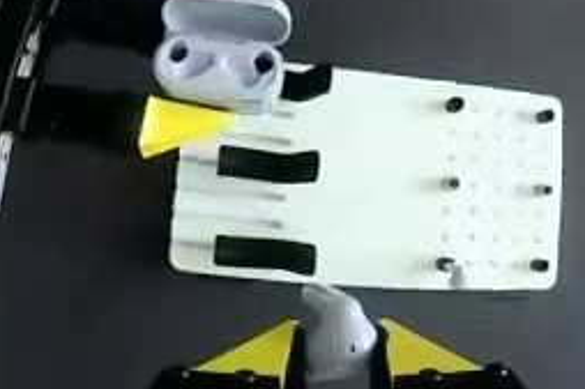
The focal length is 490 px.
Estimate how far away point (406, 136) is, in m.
0.361
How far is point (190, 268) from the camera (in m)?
0.325
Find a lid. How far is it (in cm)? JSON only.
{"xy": [236, 12], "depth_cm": 17.3}
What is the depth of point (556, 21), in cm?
40.2
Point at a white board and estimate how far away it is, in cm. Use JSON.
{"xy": [385, 215], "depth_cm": 35.0}
